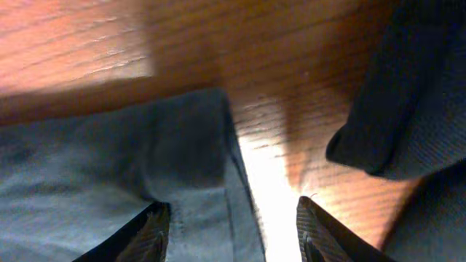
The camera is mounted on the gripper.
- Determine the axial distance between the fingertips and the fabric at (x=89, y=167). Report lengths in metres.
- Roughly 0.005 m
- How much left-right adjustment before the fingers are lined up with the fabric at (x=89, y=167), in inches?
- 2.2 in left
